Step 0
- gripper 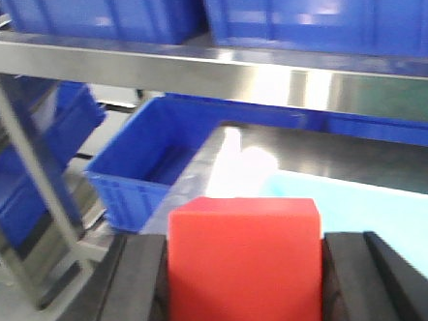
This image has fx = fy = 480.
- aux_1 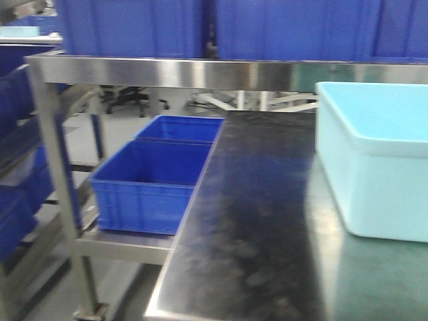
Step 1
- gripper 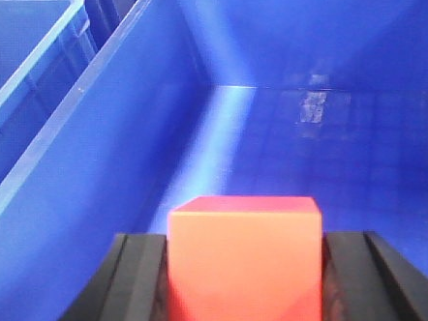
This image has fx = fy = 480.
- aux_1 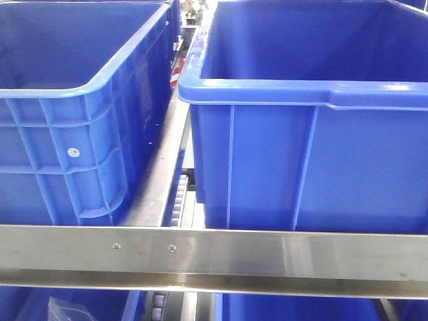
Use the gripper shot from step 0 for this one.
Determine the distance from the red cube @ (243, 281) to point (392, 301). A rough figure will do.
3 cm
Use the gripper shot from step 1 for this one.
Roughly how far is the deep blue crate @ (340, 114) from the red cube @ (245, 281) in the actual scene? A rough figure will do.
~51 cm
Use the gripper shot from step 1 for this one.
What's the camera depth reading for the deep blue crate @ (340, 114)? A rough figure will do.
I'd estimate 60 cm.
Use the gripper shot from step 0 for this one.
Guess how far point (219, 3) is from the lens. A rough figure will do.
That's 63 cm.
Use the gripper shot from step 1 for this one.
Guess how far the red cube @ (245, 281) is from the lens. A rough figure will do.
Approximately 11 cm.
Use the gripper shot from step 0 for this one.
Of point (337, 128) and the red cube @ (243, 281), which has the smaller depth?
It looks like the red cube @ (243, 281) is nearer.
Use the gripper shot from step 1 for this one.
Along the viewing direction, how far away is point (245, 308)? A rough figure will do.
Roughly 12 cm.
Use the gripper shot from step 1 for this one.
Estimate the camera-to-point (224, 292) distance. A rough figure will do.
It's 11 cm away.
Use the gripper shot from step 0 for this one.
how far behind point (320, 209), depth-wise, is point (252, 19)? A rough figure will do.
Looks like 21 cm.
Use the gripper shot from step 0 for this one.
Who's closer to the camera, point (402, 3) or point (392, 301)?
Should be point (392, 301).
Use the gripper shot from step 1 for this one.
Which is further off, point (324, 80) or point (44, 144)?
I think point (324, 80).
